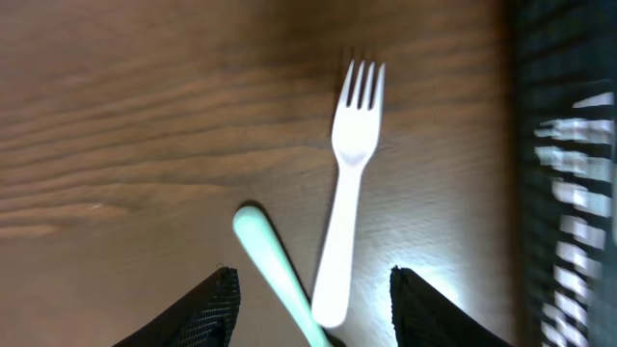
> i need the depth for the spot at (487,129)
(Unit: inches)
6.7 inches
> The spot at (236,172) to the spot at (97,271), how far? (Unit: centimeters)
13.5 centimeters
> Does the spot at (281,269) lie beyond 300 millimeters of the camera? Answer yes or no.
No
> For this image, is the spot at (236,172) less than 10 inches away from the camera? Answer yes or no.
Yes
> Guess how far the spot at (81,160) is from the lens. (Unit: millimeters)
211 millimeters
